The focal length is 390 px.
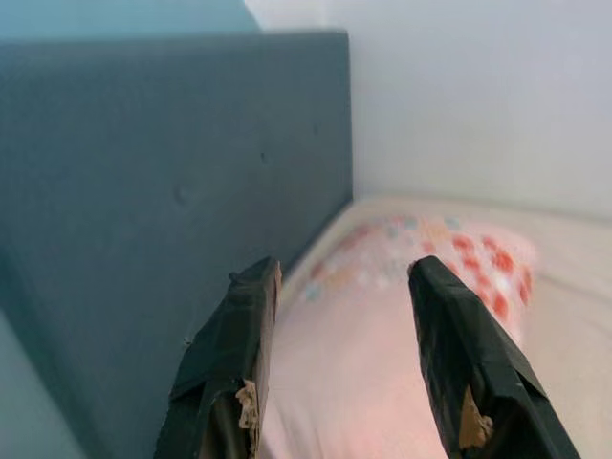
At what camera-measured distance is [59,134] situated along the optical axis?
15.28 inches

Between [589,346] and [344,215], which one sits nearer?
[589,346]

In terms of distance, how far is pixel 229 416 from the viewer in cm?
6.5

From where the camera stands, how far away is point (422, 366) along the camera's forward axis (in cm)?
9.4

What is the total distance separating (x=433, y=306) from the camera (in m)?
0.086

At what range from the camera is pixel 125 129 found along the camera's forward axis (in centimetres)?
45.5

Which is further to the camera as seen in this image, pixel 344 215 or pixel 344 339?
pixel 344 215

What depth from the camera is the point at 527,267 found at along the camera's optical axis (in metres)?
0.575

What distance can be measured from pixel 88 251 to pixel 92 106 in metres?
0.161

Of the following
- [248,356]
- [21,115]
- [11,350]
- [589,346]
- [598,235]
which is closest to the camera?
[248,356]

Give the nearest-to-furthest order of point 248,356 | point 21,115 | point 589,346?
point 248,356, point 21,115, point 589,346

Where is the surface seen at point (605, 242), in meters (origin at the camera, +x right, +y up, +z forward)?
(0.652, -0.040, 0.839)

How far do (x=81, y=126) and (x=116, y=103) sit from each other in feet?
0.166

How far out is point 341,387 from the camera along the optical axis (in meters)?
0.363

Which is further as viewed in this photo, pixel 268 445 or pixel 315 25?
pixel 315 25

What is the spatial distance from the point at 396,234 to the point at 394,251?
0.054 metres

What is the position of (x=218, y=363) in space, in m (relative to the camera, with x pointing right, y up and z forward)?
(-0.015, -0.024, 0.067)

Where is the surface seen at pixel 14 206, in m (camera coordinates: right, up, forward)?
(-0.270, 0.017, 0.358)

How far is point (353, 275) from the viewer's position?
0.520 metres

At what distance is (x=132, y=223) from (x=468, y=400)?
1.591 ft

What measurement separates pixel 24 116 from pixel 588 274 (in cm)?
93.6

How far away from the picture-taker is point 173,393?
0.213 feet

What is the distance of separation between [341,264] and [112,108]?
352 millimetres
